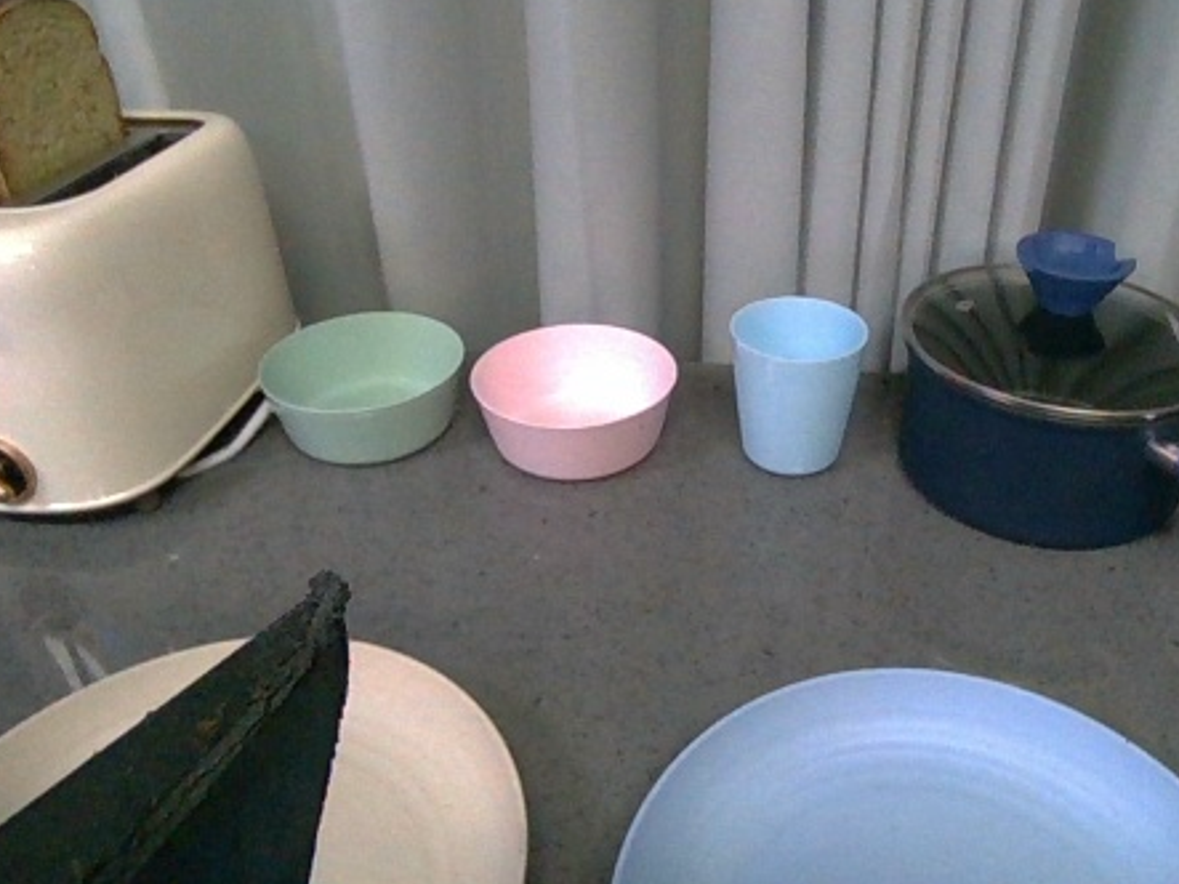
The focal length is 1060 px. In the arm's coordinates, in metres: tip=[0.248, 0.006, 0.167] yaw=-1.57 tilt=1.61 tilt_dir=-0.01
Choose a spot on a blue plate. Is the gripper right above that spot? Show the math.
Blue plate: at (956, 856)
Where the gripper would land: below the image
Gap right in the image ~ 0.083 m
Gap up in the image ~ 0.183 m
Image right, in the arm's axes = (cos(yaw), sin(yaw)) = (cos(-1.57), sin(-1.57)) = (0.001, -1.000)
Image up, in the arm's axes = (-sin(yaw), cos(yaw)) = (1.000, 0.001)
Move = gap right * image right + gap up * image up = 0.083 * (0.001, -1.000) + 0.183 * (1.000, 0.001) = (0.183, -0.083) m
Goal = tip + move = (0.248, 0.006) + (0.183, -0.083) = (0.431, -0.077) m
Distance to move = sqrt(0.183**2 + (-0.083)**2) = 0.201 m
Lined up (within 0.02 m)? 0.201 >= 0.02, so no
